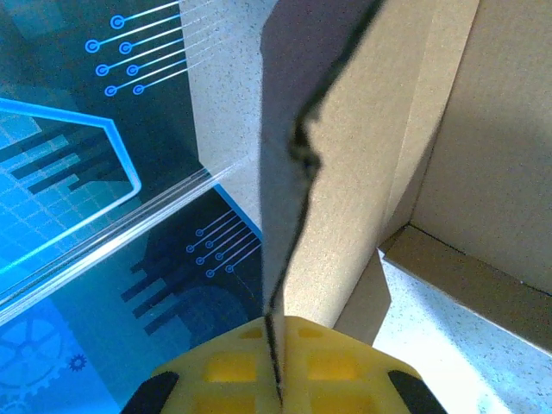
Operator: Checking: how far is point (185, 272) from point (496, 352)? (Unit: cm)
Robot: approx. 57.7 cm
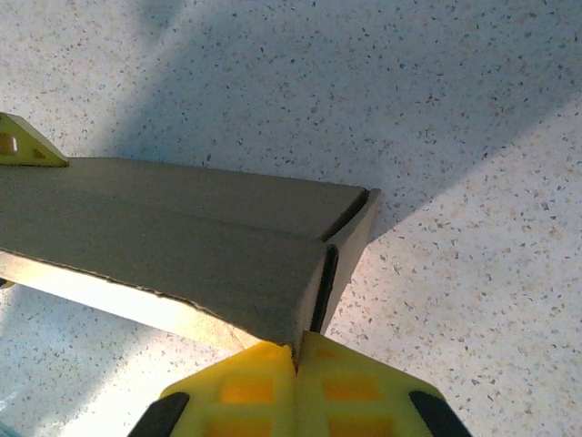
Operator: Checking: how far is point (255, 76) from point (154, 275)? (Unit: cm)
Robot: approx. 19.9 cm
